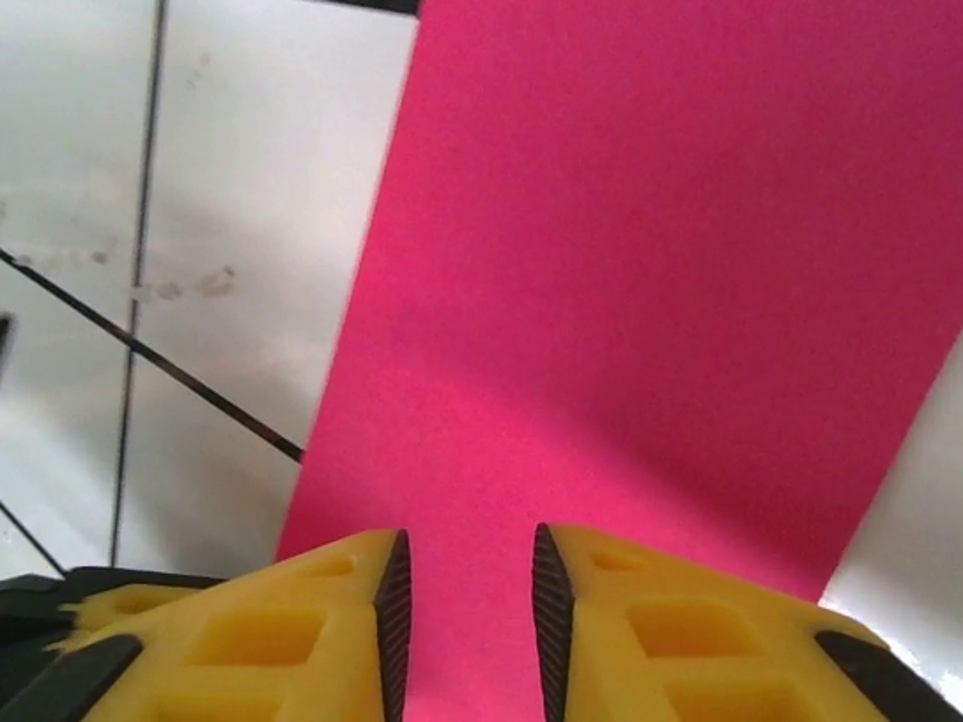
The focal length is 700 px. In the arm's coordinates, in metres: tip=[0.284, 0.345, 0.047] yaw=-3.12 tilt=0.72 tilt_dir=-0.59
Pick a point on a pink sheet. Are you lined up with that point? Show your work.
Pink sheet: at (703, 190)
Going straight down, the gripper lands at: (585, 490)
Error right in the picture ≈ 0.020 m
Error up in the picture ≈ 0.050 m
Picture right, in the arm's axes = (cos(yaw), sin(yaw)) = (cos(-3.12), sin(-3.12)) = (-1.000, -0.022)
Picture up, in the arm's axes = (-sin(yaw), cos(yaw)) = (0.022, -1.000)
Move = error right × picture right + error up × picture up = 0.020 × (-1.000, -0.022) + 0.050 × (0.022, -1.000) = (-0.019, -0.050) m
Target = tip + move = (0.284, 0.345) + (-0.019, -0.050) = (0.265, 0.295) m
Length of the move = √((-0.019)² + (-0.050)²) = 0.053 m
Lined up (within 0.02 m)? 0.053 ≥ 0.02, so no
